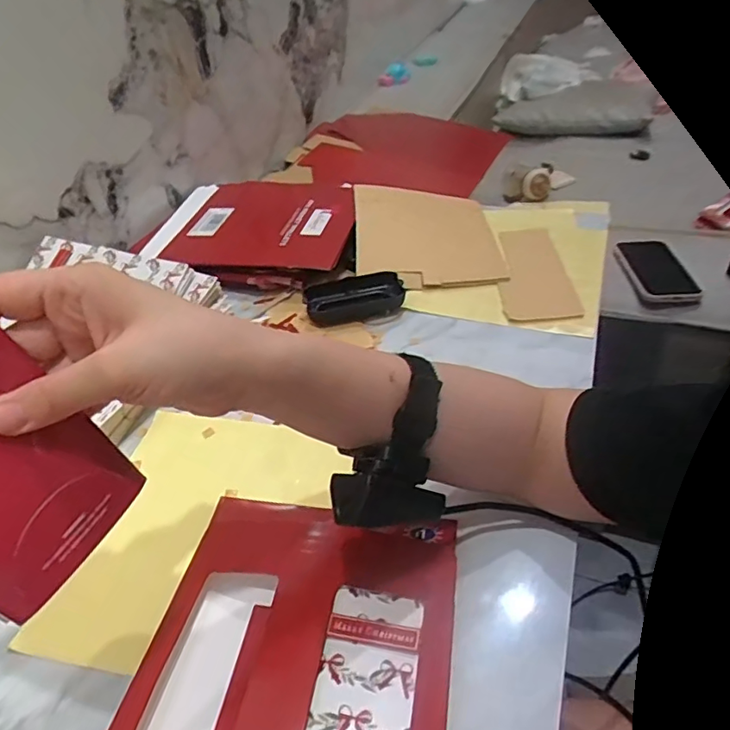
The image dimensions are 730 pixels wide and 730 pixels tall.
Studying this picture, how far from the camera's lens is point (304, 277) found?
0.642 m

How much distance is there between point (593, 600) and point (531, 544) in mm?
663

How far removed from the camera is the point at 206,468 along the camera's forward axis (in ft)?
1.497

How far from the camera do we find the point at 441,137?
3.723 feet

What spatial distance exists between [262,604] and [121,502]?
155 millimetres

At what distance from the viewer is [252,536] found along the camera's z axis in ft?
1.329

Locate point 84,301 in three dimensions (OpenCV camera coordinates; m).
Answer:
(-0.126, -0.029, 0.248)

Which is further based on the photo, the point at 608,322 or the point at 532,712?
the point at 608,322

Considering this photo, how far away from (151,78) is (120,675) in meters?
0.697

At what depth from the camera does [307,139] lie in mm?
1156

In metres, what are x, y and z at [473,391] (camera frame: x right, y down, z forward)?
(0.074, 0.018, 0.376)

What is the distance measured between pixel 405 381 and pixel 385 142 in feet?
3.036

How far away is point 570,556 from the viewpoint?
0.394 meters

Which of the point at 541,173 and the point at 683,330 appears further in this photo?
the point at 541,173

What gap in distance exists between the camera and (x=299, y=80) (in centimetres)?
110.3

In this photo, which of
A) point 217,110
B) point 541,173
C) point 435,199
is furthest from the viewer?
point 541,173

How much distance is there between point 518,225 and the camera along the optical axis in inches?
28.89

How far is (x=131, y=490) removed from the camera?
284 mm

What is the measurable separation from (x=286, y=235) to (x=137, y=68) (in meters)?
0.285

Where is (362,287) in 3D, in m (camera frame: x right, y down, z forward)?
(-0.002, -0.088, 0.625)

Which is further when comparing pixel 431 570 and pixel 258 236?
pixel 258 236

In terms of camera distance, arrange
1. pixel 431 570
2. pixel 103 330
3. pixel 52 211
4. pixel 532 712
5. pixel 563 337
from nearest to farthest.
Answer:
pixel 103 330, pixel 532 712, pixel 431 570, pixel 563 337, pixel 52 211

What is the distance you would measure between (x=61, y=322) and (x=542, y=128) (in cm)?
167.7
